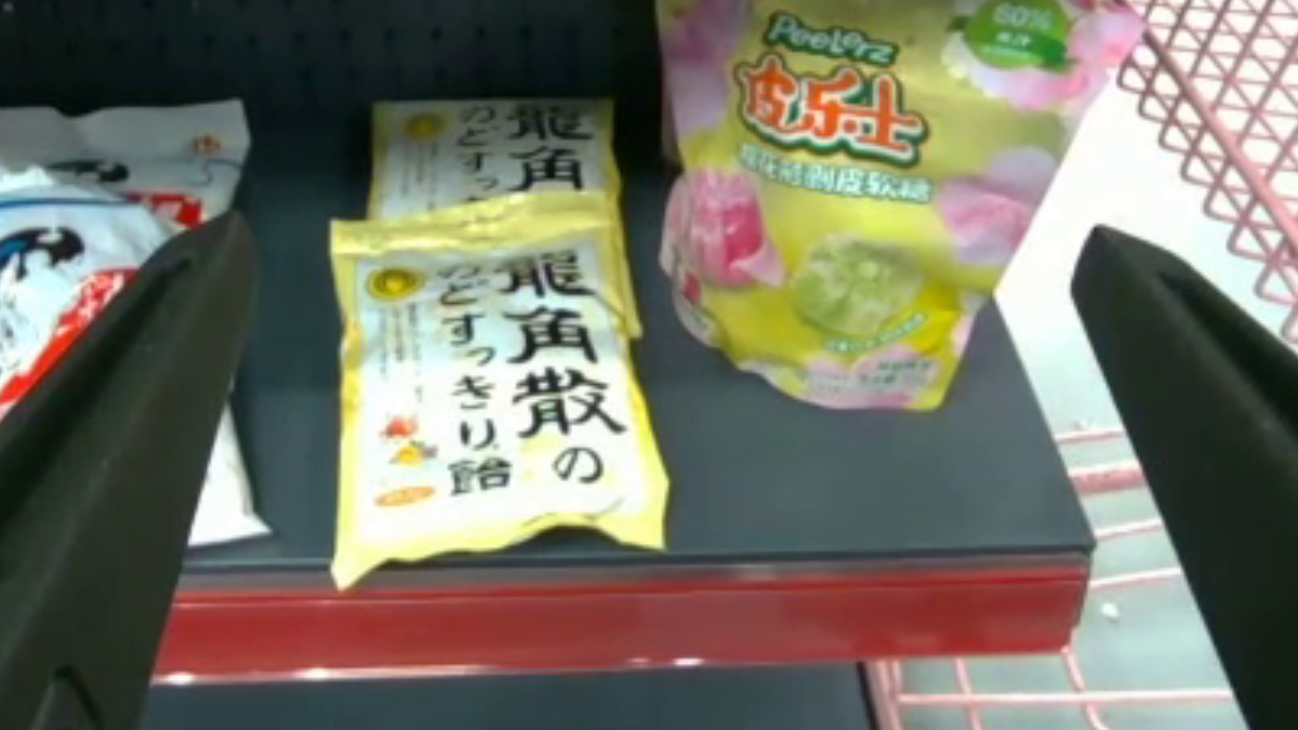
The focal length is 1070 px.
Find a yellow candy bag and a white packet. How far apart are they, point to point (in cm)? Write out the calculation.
Yellow candy bag: pixel (498, 420), depth: about 41.1 cm
White packet: pixel (4, 248), depth: about 41.8 cm
Difference across the image: about 20.5 cm
Depth difference = 41.8 - 41.1 = 0.7 cm
Straight-line distance = sqrt(difference across the image^2 + depth difference^2) = sqrt(20.5^2 + 0.7^2) = 20.5 cm
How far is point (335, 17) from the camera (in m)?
0.534
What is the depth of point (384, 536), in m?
0.377
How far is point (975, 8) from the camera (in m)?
0.361
